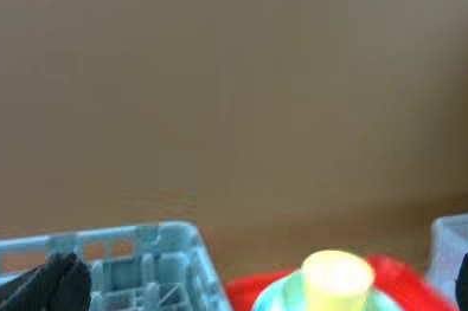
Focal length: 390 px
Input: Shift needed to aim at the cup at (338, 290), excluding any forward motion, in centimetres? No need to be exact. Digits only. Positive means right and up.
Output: 7, -24
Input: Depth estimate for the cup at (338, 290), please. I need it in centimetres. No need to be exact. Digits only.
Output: 39
